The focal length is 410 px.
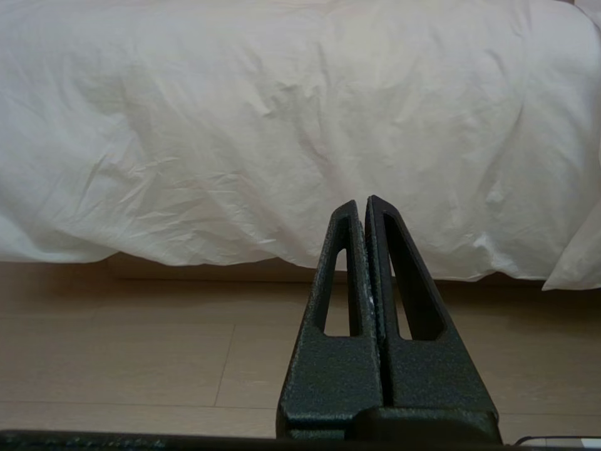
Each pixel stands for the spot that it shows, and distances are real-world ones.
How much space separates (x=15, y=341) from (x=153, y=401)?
0.37 meters

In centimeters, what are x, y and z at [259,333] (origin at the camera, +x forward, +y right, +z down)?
(89.9, -8.7, 23.7)

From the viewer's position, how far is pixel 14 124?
676 millimetres

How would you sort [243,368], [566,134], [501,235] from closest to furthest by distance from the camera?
[566,134] < [501,235] < [243,368]

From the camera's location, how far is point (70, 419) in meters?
0.78

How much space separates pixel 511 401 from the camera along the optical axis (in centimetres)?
74.4

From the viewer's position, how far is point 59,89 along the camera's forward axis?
67.6 cm

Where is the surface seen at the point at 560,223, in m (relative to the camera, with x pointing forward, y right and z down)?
(0.653, 0.437, -0.003)

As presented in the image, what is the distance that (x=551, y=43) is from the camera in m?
0.60

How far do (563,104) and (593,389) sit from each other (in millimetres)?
553

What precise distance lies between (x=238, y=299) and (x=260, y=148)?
0.44 m

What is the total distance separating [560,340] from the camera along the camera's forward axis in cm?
83.2

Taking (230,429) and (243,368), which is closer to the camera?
(230,429)

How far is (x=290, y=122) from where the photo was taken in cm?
65.0

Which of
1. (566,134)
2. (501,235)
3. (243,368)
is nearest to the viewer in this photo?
(566,134)

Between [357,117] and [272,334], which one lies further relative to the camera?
[272,334]

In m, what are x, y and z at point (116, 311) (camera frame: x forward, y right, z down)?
(0.974, -0.425, 0.199)

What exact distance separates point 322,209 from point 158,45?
36.7 centimetres

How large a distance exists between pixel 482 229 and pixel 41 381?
2.955ft

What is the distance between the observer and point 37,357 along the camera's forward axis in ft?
2.91

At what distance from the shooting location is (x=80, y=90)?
673 millimetres

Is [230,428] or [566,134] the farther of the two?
[230,428]

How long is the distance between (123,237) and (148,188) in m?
0.10
